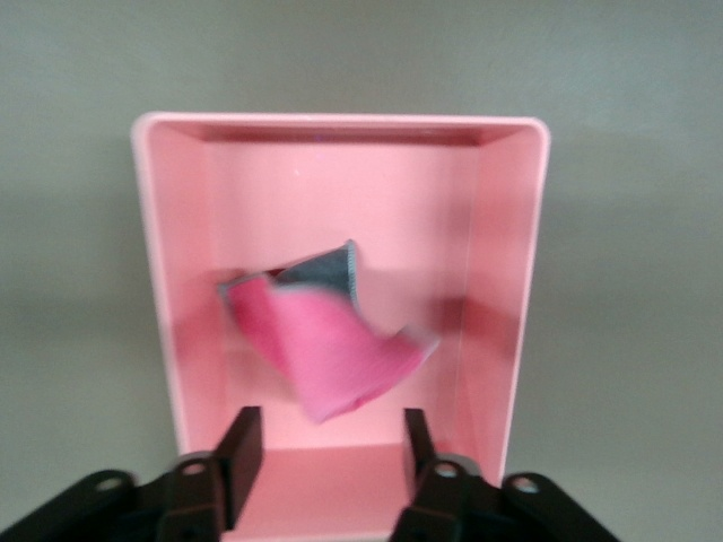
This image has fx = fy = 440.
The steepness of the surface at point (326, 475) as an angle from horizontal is 88°.
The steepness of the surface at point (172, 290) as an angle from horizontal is 85°.
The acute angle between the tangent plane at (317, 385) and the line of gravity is 77°.
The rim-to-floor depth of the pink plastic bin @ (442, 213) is 9.6 centimeters.
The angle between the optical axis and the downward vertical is 18°.
